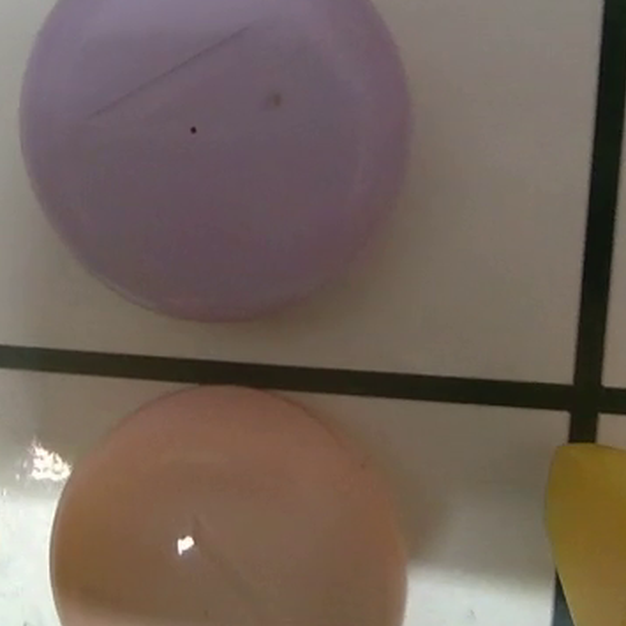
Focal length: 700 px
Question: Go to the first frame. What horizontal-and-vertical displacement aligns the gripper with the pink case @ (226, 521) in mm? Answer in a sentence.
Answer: The gripper is lined up with the pink case @ (226, 521) once it moves 5 millimetres left and 3 millimetres down.

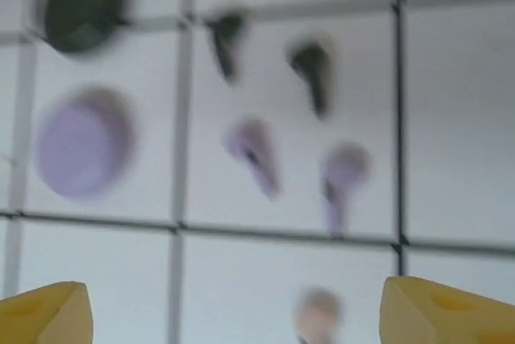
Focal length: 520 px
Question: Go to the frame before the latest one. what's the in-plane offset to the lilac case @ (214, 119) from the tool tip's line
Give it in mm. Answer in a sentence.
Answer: The alignment correction needed for the lilac case @ (214, 119) in the end effector's frame is 6 millimetres left and 48 millimetres up.

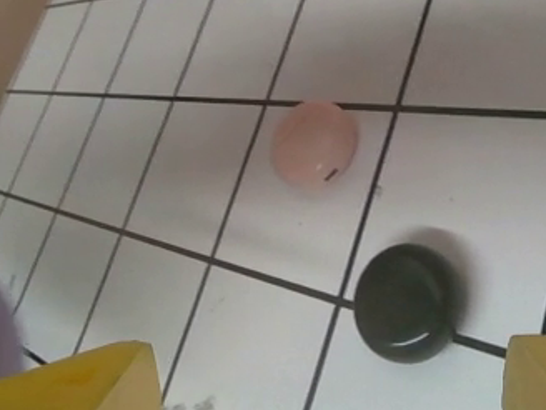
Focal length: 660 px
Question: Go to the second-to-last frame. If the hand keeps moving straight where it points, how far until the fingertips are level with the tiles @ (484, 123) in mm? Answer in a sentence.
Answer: The forward distance from the fingertips along the tool axis to the tiles @ (484, 123) is 109 millimetres.

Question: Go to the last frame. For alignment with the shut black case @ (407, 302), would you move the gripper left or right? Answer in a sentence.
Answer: For alignment with the shut black case @ (407, 302), the direction of travel is right.

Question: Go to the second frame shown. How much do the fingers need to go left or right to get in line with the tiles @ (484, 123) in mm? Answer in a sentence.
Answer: The lateral move that lines the hand up with the tiles @ (484, 123) is 99 millimetres right.

